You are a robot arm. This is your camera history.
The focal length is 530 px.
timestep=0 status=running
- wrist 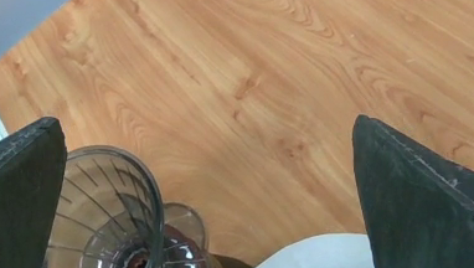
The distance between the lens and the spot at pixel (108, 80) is 622 mm.
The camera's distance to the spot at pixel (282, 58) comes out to 546 mm.
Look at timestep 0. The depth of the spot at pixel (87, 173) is 315 mm.
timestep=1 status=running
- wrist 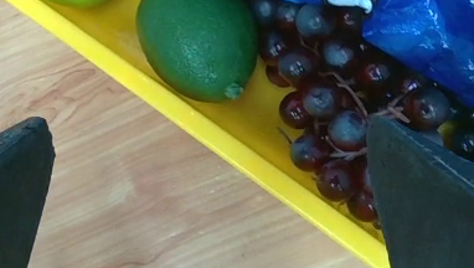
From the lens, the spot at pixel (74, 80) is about 356 mm away.
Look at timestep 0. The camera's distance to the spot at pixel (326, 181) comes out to 473 mm.
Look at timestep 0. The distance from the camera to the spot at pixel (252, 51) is 565 mm.
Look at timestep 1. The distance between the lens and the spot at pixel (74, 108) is 354 mm.
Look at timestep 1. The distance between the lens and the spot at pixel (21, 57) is 366 mm.
